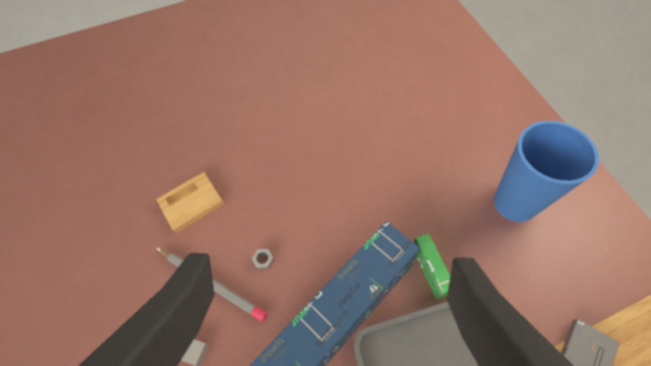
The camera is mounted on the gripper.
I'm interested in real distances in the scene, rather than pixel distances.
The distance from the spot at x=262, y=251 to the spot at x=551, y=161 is 12.0in.
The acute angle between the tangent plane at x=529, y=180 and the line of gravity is 6°.
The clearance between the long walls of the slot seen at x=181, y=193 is 0.5in.
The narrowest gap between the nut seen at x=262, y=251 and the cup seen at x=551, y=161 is 9.6in.
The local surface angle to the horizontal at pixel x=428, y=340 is 0°.
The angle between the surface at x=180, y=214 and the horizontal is 0°.
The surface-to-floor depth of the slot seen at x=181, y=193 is 0.3in.
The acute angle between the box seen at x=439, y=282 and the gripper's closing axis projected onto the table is 70°.
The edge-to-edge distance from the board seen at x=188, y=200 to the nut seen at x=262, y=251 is 3.0in.
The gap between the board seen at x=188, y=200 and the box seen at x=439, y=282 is 8.5in.
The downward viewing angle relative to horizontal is 61°.
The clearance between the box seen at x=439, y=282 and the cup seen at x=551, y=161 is 3.4in.
